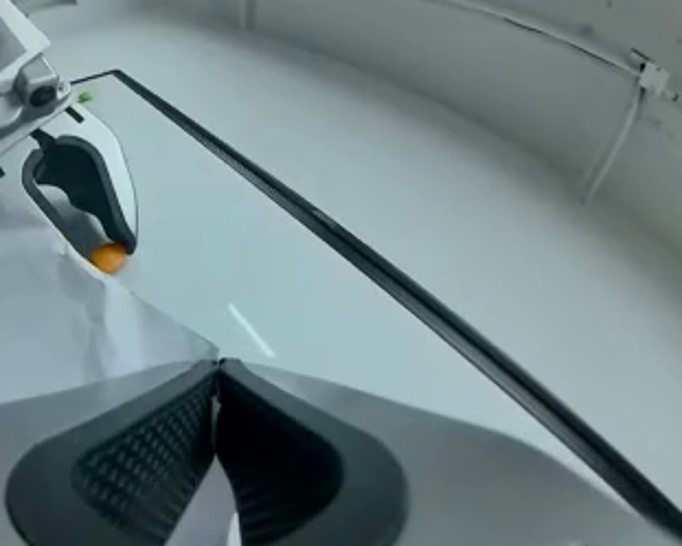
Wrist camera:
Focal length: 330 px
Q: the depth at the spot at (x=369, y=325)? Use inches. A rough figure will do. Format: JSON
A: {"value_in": 9}
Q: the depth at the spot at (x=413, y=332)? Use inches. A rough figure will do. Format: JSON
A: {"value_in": 9}
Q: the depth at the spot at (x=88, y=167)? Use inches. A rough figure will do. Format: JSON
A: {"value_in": 7}
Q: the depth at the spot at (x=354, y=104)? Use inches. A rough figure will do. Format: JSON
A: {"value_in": 52}
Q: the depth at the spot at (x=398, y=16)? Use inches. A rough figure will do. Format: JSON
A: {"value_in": 52}
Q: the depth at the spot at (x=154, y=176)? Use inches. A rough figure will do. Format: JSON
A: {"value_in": 11}
